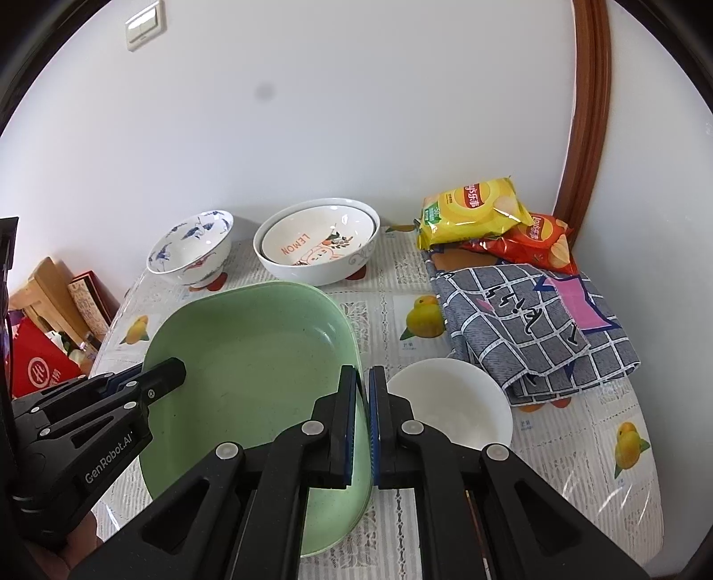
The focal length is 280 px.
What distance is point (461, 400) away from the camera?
244 mm

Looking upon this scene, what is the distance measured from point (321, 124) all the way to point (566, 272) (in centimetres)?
46.0

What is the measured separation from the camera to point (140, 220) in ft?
1.505

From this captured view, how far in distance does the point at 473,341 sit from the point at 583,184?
0.471 meters

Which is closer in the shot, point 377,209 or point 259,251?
point 259,251

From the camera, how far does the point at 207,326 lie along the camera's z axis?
15.2cm

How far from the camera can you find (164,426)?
4.89 inches

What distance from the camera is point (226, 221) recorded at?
1.463ft

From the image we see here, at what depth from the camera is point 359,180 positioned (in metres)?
0.462

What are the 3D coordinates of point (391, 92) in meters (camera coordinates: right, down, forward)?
(0.048, -0.344, 0.349)

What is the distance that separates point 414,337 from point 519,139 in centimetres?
43.0

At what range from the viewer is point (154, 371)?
123 mm

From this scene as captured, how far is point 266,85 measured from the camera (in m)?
0.323

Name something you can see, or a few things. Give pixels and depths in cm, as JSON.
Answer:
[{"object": "yellow snack bag", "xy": [473, 210], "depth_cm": 37.5}, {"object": "red snack bag", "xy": [539, 243], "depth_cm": 35.4}]

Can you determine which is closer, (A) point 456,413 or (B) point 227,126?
(A) point 456,413

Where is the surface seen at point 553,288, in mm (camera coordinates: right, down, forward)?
(260, -21, 308)

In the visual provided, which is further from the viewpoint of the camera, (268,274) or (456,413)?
(268,274)

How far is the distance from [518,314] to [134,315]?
2.103 ft
